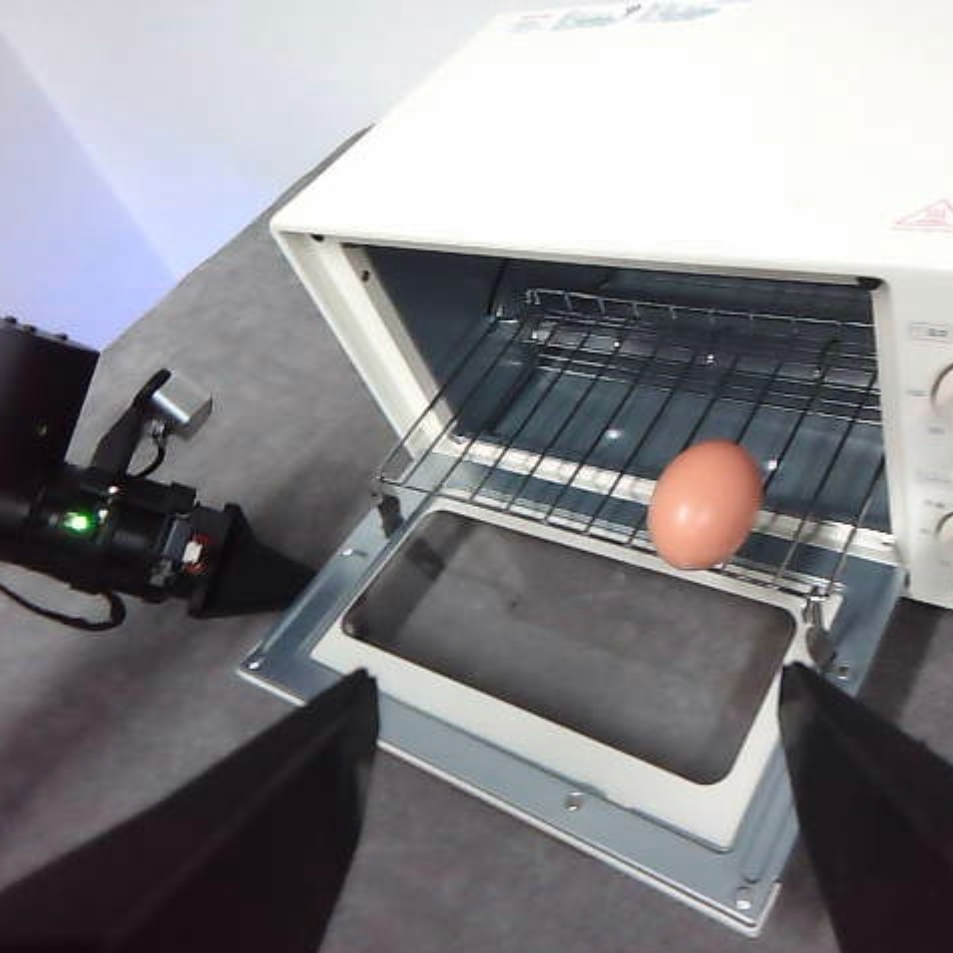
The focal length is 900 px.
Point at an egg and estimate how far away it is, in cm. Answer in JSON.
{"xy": [705, 501], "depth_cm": 36.5}
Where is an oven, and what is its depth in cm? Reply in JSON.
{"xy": [629, 239], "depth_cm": 32.3}
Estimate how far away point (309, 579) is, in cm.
53.3
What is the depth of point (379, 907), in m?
0.399
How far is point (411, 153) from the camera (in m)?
0.426
